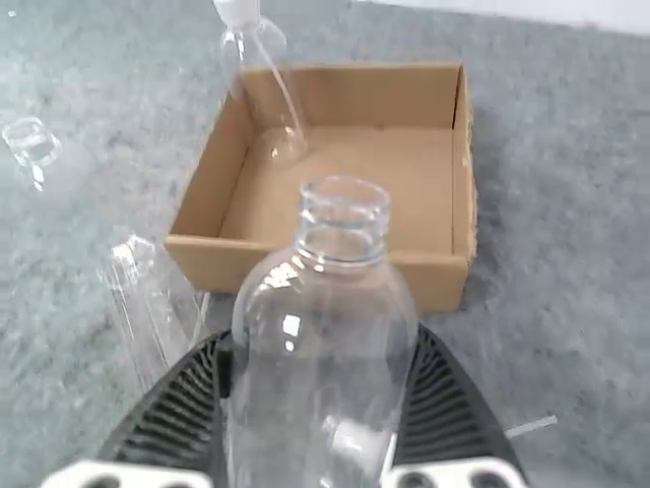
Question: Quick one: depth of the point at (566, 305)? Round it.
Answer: about 24 cm

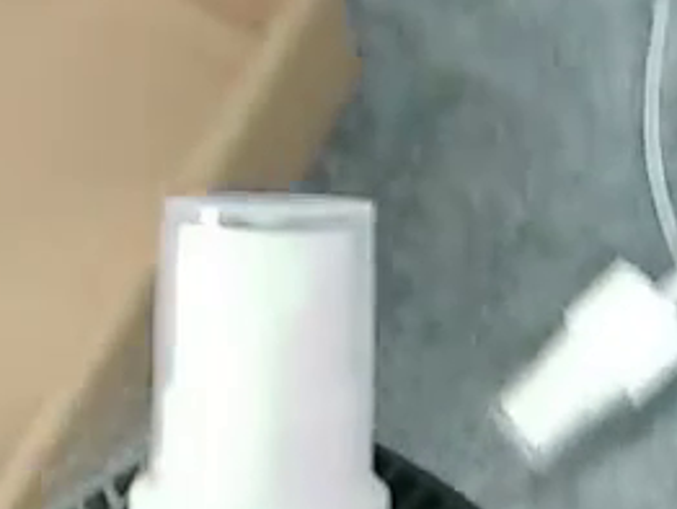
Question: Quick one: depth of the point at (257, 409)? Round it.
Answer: about 11 cm

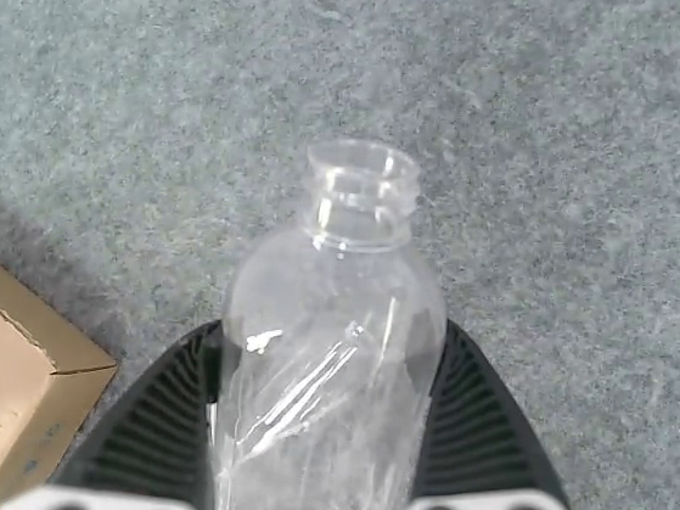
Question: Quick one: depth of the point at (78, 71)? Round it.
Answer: about 35 cm

